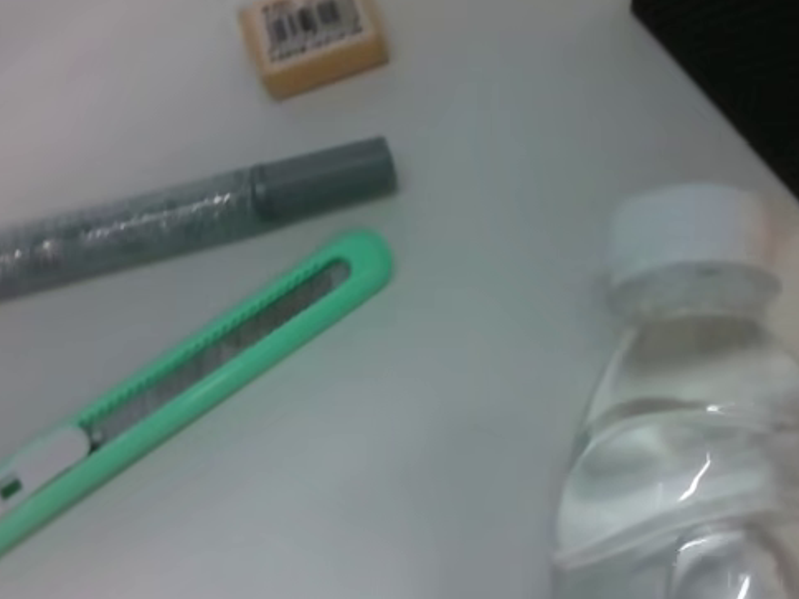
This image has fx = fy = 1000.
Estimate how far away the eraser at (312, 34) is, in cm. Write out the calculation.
Real size: about 3.2 cm
Endpoints: (252, 56), (375, 12)
Size in pixels = sqrt((375 - 252)^2 + (56 - 12)^2) = 131 px
Depth = focal length * real size / size in pixels = 1000 * 3.2 / 131 = 24.4 cm
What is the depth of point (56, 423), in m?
0.232
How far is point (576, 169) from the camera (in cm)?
24.1
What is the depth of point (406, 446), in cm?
22.4
